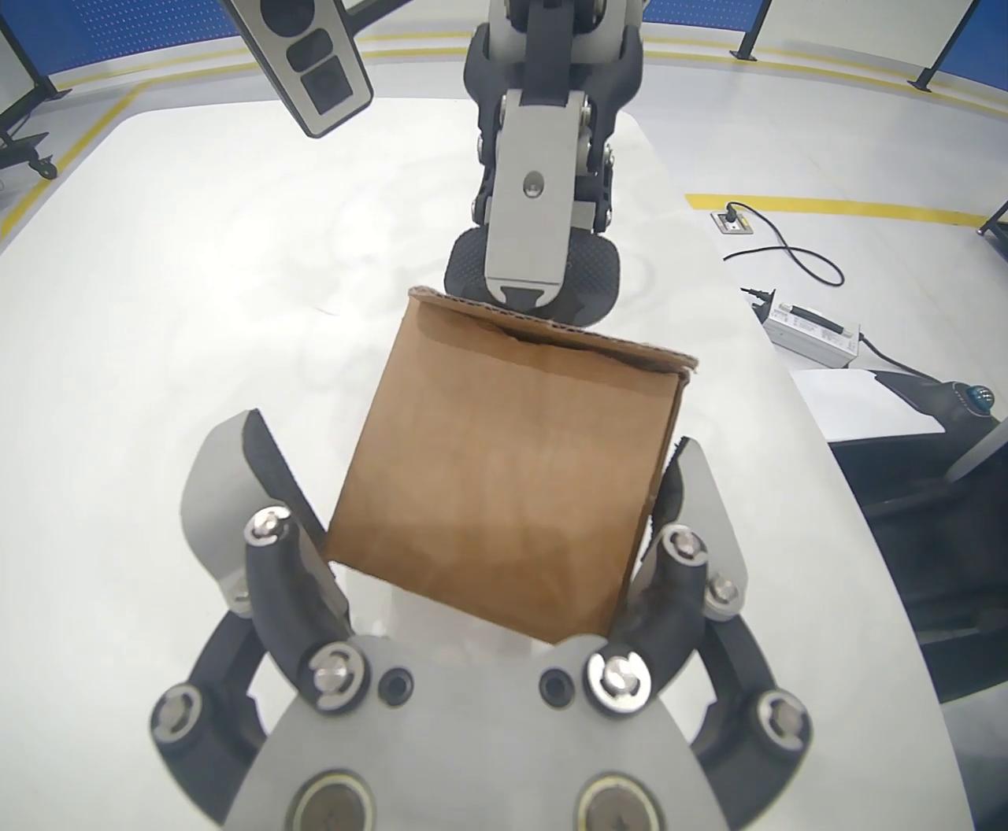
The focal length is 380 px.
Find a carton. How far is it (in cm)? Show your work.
Location: (509, 463)
Edges: (460, 609), (554, 326)
Apparent span = sqrt((554 - 460)**2 + (609 - 326)**2) = 298 px
Real span ~ 8.2 cm
Depth = focal length * real span / apparent span = 380 * 8.2 / 298 = 10.5 cm
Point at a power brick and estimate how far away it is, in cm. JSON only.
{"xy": [809, 334], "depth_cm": 95.9}
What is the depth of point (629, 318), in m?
0.256
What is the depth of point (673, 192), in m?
0.341
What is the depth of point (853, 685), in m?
0.148
